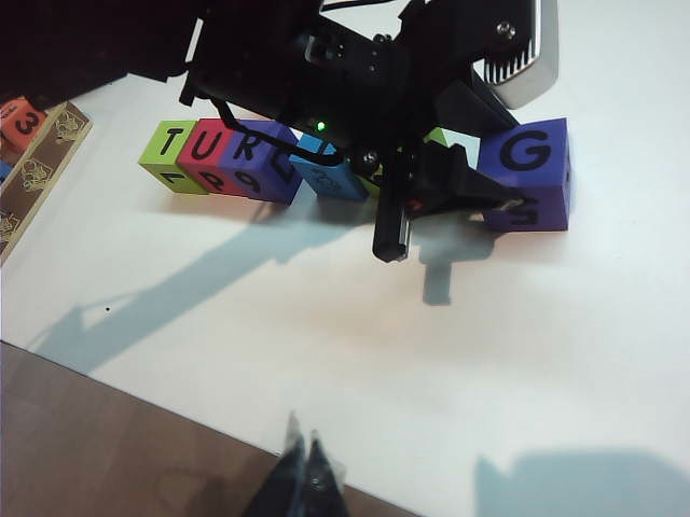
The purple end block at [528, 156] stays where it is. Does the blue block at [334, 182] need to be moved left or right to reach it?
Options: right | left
right
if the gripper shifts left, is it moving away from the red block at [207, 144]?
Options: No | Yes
No
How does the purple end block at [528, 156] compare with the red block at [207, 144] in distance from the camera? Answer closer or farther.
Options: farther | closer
closer
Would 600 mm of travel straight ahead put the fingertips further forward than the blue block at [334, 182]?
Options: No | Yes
Yes
